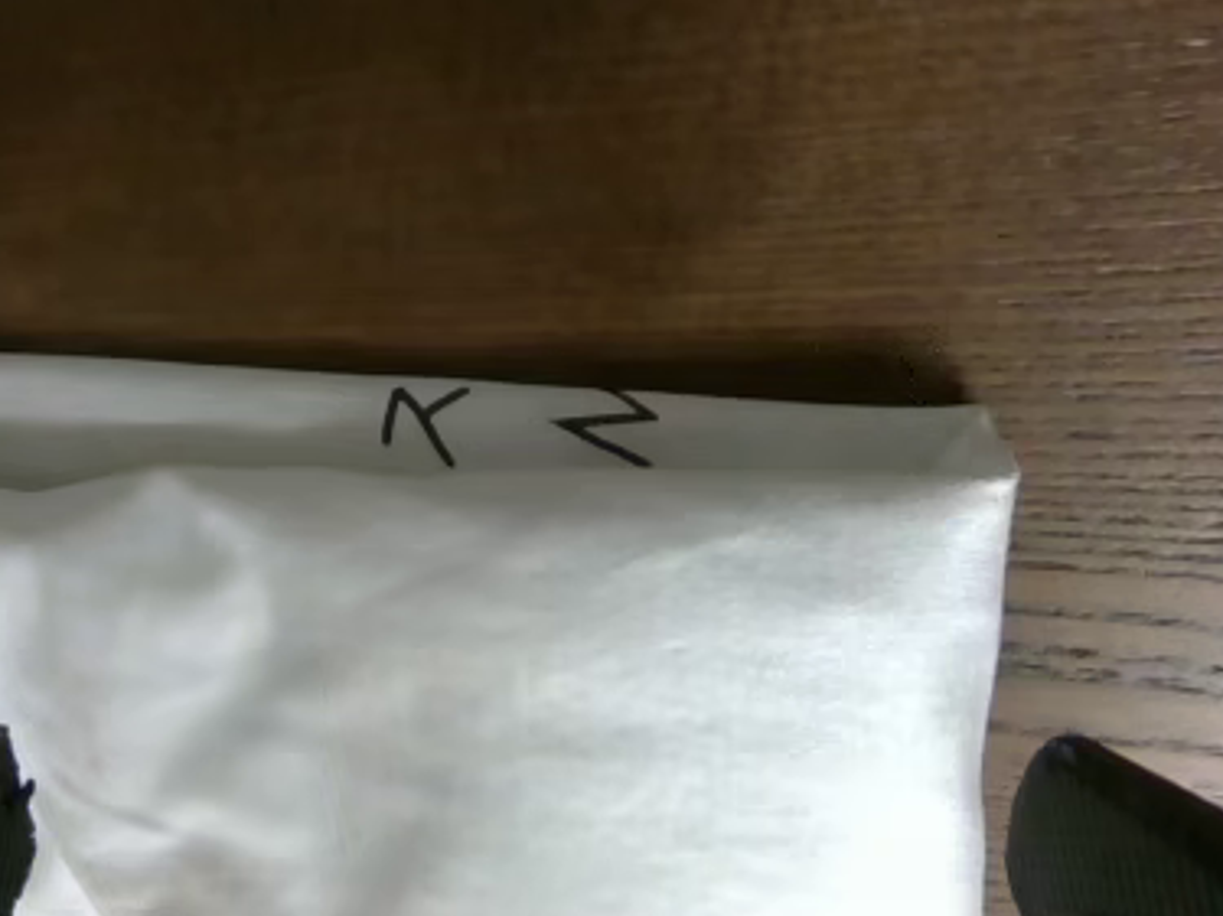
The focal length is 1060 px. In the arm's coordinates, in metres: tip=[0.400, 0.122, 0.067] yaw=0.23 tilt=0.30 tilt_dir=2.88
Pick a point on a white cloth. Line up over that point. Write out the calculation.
White cloth: at (813, 516)
Where the gripper would land: (620, 557)
Gap right in the picture ≈ 0.024 m
Gap up in the picture ≈ 0.008 m
Picture right, in the arm's axes = (cos(yaw), sin(yaw)) = (cos(0.23), sin(0.23)) = (0.974, 0.228)
Picture up, in the arm's axes = (-sin(yaw), cos(yaw)) = (-0.228, 0.974)
Move = gap right × picture right + gap up × picture up = 0.024 × (0.974, 0.228) + 0.008 × (-0.228, 0.974) = (0.022, 0.013) m
New position = tip + move = (0.400, 0.122) + (0.022, 0.013) = (0.422, 0.135) m
Length of the move = √(0.022² + 0.013²) = 0.026 m
Lined up already (within 0.02 m)? 0.026 ≥ 0.02, so no
